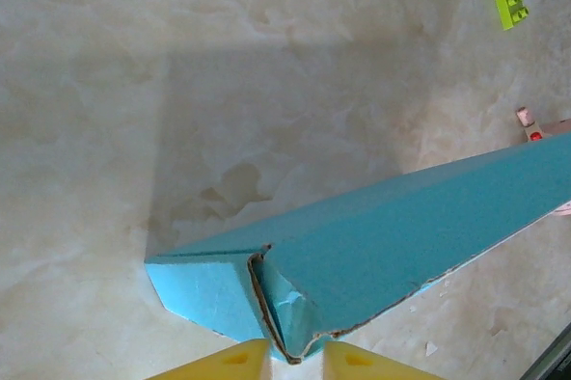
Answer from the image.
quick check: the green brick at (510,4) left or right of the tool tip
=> right
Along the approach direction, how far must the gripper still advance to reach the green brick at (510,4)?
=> approx. 36.4 cm
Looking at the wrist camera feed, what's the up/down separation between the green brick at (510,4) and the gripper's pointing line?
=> up 10.2 cm
